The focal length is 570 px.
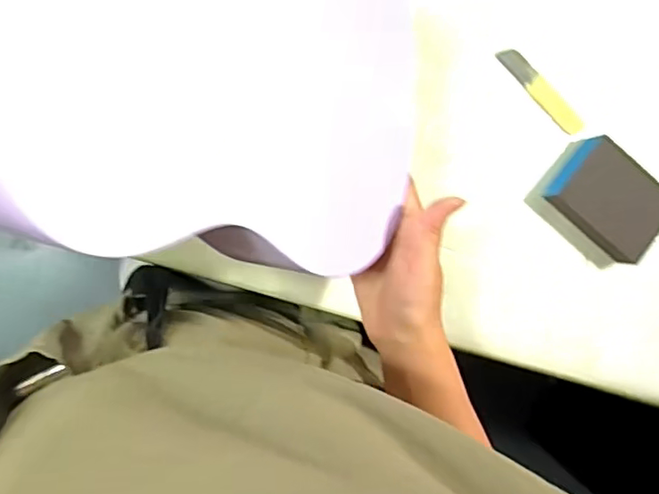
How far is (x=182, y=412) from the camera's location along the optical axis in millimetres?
238

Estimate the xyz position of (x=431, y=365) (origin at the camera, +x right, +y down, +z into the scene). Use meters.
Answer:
(0.067, 0.079, 0.384)

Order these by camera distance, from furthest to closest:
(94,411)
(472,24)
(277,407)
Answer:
(472,24)
(277,407)
(94,411)

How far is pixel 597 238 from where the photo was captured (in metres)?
0.51

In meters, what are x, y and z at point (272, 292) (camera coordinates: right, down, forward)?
(-0.048, 0.039, 0.482)

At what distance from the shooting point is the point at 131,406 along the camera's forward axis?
24.0cm

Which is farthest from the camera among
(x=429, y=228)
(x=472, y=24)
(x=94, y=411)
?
(x=472, y=24)

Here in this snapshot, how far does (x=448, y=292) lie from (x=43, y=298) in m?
0.93

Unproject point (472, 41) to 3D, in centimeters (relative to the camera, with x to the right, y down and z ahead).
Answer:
(12.3, -17.7, 49.8)

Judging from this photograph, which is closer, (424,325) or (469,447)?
(469,447)

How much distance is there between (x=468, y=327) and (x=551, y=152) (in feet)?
0.55

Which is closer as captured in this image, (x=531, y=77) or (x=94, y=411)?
(x=94, y=411)

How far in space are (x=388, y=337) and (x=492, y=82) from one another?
0.25 meters

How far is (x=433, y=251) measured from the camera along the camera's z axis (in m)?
0.38

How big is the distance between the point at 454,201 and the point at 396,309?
0.268 ft

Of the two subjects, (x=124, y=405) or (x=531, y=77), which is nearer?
(x=124, y=405)

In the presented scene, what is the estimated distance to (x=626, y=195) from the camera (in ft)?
1.68

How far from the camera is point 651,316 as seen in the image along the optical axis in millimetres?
526

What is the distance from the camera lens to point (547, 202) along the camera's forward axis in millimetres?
509

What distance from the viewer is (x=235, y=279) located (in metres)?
0.47

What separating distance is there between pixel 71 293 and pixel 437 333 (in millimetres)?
979

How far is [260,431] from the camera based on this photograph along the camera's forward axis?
0.737 ft

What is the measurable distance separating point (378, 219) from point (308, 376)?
5.14 inches
